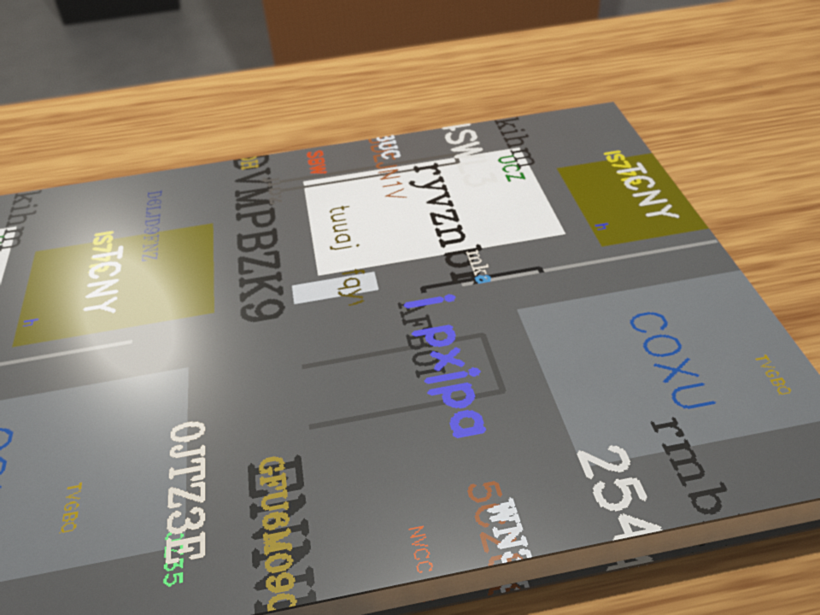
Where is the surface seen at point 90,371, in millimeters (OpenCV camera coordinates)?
(-78, 16, 197)

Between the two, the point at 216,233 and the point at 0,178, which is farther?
the point at 0,178

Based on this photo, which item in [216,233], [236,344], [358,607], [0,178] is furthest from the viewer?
[0,178]

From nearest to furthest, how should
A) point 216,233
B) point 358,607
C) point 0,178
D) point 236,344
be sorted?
point 358,607, point 236,344, point 216,233, point 0,178

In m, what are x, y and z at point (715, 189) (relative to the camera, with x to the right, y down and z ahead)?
(0.098, -0.038, 0.259)

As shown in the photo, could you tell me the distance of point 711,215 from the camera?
24.9 cm

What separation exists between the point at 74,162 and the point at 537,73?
0.591 feet

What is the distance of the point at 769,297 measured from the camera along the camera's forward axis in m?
0.221

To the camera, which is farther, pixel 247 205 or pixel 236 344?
pixel 247 205

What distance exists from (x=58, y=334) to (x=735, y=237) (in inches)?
7.60

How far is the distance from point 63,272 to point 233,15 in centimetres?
177.8

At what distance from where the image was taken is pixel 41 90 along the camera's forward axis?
1.637 m

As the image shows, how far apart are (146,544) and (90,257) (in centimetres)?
10.0

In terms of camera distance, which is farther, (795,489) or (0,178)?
(0,178)

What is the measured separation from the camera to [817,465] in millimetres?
165

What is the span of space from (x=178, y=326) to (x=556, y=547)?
0.359 ft

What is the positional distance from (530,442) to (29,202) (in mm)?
175

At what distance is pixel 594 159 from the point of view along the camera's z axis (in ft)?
0.818

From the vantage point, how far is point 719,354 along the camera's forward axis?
0.617 feet

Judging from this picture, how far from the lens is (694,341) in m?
0.192

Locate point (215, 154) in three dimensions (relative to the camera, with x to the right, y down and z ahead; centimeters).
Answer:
(-7.1, -5.6, 29.2)

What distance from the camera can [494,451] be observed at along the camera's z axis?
172 millimetres

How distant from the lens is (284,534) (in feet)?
0.527
